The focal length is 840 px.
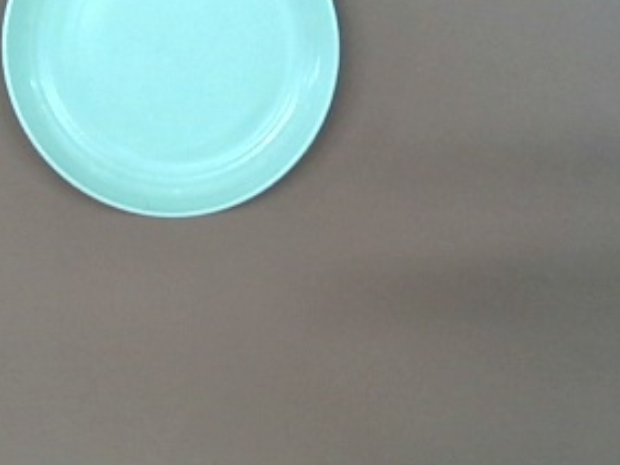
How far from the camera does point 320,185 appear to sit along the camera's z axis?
1.775 ft

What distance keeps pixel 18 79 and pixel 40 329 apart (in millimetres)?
172

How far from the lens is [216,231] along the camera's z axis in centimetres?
54.3

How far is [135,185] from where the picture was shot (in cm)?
51.7

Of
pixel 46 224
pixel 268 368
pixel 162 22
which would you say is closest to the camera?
pixel 162 22

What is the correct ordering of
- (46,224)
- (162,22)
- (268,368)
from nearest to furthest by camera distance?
1. (162,22)
2. (46,224)
3. (268,368)

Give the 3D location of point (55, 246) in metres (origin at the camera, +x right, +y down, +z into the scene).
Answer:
(-0.166, 0.009, 0.536)

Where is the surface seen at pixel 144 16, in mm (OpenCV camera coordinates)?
(-100, -131, 495)

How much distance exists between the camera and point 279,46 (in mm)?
508

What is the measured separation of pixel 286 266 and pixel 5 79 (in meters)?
0.215

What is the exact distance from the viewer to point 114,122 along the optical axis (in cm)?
51.3

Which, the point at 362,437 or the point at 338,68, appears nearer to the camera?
the point at 338,68

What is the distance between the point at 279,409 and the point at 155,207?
17.0 cm

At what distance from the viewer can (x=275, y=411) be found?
0.584 meters

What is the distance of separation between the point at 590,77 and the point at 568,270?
0.126m

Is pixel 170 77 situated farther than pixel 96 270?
No

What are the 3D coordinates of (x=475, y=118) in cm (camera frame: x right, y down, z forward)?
(10.2, -7.2, 53.7)

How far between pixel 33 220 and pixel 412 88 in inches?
10.04

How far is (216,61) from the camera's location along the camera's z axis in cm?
50.8

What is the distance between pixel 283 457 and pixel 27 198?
250 mm

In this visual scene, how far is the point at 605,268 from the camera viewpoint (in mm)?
575

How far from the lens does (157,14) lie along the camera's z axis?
496 millimetres
